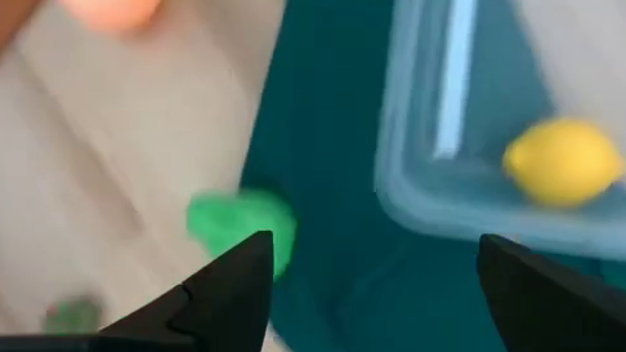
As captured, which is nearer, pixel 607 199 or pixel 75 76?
pixel 607 199

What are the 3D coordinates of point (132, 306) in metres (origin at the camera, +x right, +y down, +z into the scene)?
(-0.123, 0.089, 0.290)

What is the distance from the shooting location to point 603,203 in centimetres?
22.2

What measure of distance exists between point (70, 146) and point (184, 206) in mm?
89

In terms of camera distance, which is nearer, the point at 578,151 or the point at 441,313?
the point at 578,151

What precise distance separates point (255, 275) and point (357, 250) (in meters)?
0.171

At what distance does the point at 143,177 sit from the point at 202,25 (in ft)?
0.344

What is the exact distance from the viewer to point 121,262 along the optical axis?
28.8 centimetres

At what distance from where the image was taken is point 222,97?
0.266 metres

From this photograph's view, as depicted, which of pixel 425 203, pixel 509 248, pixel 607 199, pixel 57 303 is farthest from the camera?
pixel 57 303

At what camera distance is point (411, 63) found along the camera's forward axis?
0.173 m

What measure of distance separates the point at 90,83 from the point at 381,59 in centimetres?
18.9

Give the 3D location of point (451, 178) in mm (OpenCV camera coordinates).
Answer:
(79, 1, 234)

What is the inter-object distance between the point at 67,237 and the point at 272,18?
20.3cm

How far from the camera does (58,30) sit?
281mm

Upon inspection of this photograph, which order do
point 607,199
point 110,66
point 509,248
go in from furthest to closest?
point 110,66
point 607,199
point 509,248

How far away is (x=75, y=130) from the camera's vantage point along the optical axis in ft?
0.937

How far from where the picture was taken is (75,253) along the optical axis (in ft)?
0.965

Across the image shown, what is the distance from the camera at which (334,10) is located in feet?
0.772

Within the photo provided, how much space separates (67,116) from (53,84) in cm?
2.3

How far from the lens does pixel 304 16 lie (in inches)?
9.28

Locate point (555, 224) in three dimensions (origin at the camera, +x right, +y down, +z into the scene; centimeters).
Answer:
(10.9, 2.2, 18.2)
